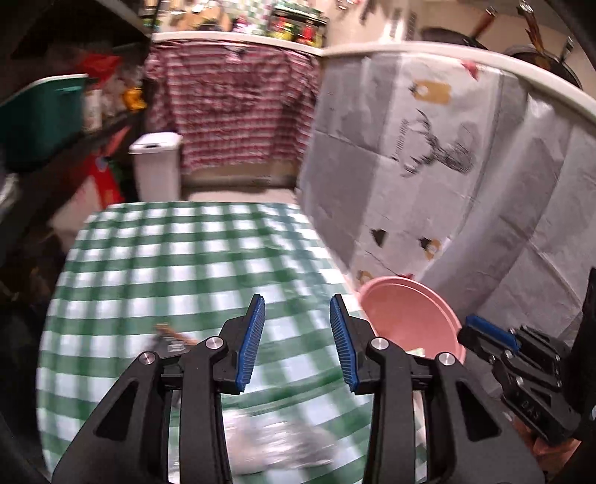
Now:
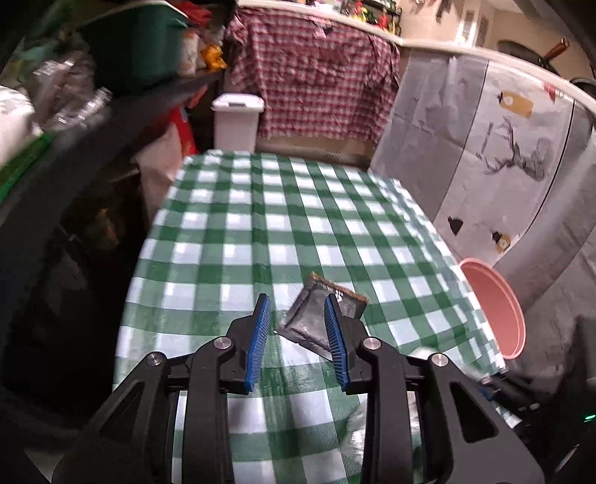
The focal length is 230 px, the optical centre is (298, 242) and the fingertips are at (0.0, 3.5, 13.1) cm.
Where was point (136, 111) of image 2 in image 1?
[37, 186]
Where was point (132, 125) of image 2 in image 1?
[34, 199]
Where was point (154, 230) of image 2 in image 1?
[57, 292]
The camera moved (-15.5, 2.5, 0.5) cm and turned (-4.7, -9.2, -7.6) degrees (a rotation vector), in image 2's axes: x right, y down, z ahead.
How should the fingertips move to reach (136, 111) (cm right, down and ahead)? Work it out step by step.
Same point in image 1: (37, 186)
Lens distortion: too large to triangulate
Depth ≈ 17.8 cm
Right of the camera ≈ -18.3 cm
Down from the camera ≈ -14.7 cm
From the fingertips = (right, down, depth) - fingertips = (-18.3, -14.7, 17.8) - (0.0, 3.5, 13.1) = (-18.3, -18.2, 4.7) cm
Is that point where the fingertips would close? no
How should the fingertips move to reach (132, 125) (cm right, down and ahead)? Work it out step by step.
Same point in image 1: (34, 199)
Lens distortion: too large to triangulate
Depth ≈ 17.8 cm
Right of the camera ≈ -18.4 cm
Down from the camera ≈ -12.9 cm
From the fingertips = (right, down, depth) - fingertips = (-18.4, -12.9, 17.8) - (0.0, 3.5, 13.1) = (-18.4, -16.4, 4.7) cm
Is that point where the fingertips would close? no
